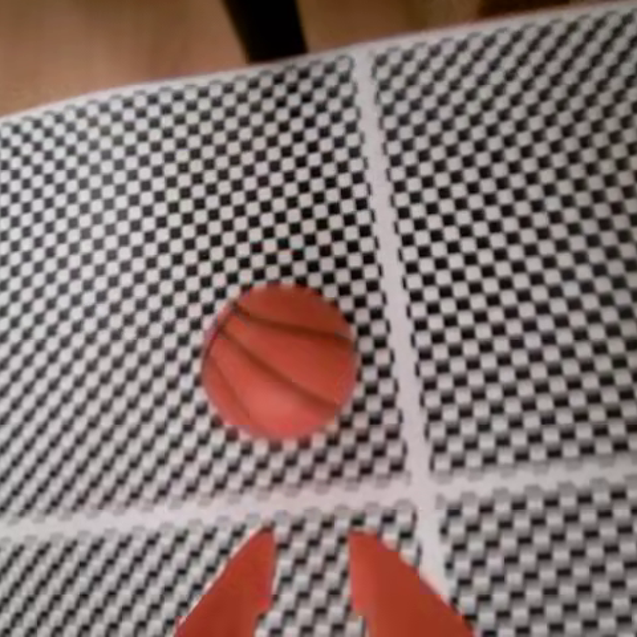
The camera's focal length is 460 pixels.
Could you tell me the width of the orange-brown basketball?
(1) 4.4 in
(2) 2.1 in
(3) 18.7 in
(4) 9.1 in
2
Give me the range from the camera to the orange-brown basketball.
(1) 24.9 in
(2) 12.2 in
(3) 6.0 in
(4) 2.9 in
3
